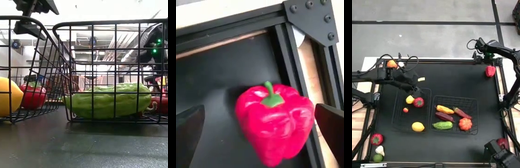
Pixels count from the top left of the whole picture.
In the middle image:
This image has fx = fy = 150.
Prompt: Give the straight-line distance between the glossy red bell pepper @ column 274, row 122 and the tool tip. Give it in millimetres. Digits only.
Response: 25

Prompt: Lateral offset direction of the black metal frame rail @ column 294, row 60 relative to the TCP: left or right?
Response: right

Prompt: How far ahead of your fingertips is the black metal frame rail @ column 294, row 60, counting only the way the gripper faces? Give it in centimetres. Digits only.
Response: 8.3

